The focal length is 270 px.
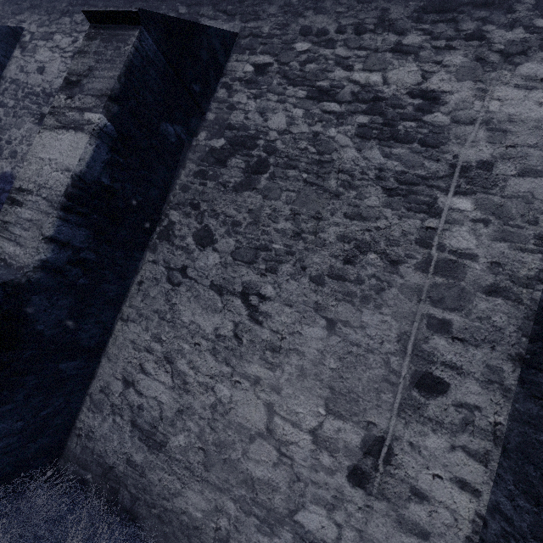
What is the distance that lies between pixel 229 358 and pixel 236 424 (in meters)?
0.61

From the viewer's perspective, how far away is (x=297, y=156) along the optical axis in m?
2.96

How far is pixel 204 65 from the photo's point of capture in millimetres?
3137

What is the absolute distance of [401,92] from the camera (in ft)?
9.15

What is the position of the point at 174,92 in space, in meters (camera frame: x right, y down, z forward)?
(-1.04, -1.91, 2.90)

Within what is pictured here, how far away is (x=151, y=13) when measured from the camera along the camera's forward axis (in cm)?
239

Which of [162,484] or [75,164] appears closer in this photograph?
[75,164]

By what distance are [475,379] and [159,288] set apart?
3.11 metres

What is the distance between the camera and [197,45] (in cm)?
295

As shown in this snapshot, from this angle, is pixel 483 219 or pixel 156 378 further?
pixel 156 378

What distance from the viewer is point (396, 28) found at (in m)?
2.94

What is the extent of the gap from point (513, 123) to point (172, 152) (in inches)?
134

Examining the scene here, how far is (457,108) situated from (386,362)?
251 cm

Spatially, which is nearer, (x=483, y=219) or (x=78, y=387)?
(x=483, y=219)

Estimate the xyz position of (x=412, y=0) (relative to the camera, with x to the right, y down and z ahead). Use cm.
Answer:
(154, -295, 296)

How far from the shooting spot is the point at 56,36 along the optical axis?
4508mm

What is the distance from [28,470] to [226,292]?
262cm

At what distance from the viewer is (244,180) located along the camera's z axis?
10.1 ft

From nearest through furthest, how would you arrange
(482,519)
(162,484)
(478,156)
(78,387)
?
(482,519) < (478,156) < (162,484) < (78,387)

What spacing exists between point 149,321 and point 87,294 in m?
0.66

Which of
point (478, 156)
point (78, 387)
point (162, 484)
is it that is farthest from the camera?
point (78, 387)

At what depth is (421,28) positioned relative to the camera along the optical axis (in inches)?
113

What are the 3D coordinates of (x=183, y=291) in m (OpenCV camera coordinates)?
(-0.97, 0.22, 3.00)
